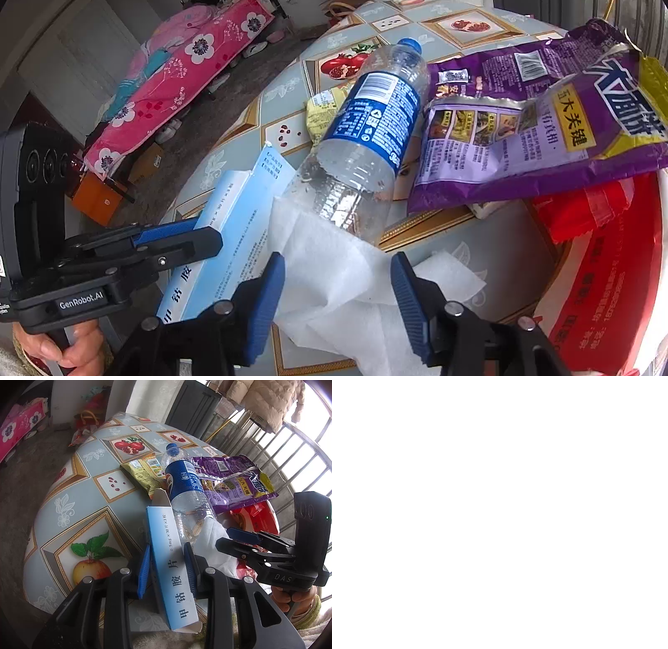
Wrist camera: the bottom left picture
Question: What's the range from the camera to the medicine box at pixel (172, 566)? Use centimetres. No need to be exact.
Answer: 11 centimetres

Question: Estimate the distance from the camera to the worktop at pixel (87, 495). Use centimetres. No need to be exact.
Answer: 18 centimetres

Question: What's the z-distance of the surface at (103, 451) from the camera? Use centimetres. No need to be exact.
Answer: 25 centimetres

